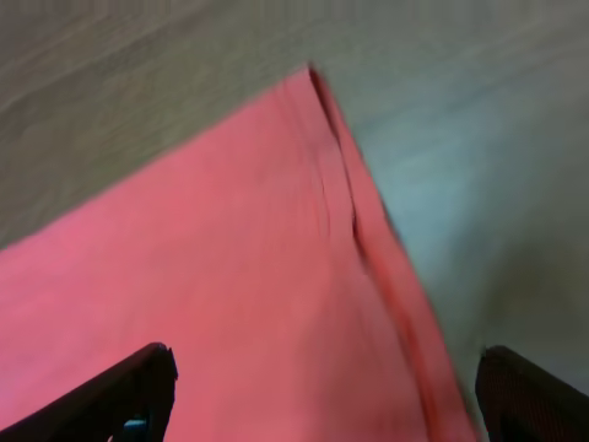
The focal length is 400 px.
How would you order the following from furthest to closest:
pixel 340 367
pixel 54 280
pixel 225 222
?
pixel 54 280
pixel 225 222
pixel 340 367

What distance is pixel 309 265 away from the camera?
0.188 metres

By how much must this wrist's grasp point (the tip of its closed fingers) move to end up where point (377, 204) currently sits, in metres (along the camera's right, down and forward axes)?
(0.030, -0.042, 0.081)

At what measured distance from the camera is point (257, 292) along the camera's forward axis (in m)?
0.198

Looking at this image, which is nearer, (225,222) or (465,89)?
(465,89)

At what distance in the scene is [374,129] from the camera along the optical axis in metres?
0.177

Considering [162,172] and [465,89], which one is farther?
[162,172]

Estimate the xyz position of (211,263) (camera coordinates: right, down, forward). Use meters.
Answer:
(-0.042, 0.022, 0.208)

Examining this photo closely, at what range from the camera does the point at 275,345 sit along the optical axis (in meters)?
0.194

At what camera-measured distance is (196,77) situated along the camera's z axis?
213 mm

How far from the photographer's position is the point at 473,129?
6.35 inches

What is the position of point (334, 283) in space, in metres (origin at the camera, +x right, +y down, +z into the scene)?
(0.019, 0.029, 0.183)

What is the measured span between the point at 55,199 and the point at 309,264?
0.166 m

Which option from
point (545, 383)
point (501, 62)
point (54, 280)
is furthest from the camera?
point (54, 280)

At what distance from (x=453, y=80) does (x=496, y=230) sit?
0.066 meters

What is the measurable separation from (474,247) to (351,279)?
0.180ft

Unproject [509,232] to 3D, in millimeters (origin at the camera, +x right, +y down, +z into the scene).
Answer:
(88, 5, 155)

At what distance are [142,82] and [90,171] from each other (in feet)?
0.198

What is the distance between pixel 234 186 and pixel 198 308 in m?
0.067

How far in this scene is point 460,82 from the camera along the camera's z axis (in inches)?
6.42

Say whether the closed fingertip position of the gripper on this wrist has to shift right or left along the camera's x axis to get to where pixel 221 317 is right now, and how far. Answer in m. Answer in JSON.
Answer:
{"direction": "left", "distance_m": 0.044}

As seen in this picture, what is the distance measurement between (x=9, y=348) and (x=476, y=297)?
27.9 centimetres

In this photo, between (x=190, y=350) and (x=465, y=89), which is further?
(x=190, y=350)

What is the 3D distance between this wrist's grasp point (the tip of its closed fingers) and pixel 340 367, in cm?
9.4

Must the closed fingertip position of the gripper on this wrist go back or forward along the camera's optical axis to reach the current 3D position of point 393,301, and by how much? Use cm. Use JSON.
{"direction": "forward", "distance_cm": 7.8}

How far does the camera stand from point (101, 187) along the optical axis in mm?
237

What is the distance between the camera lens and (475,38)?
161mm
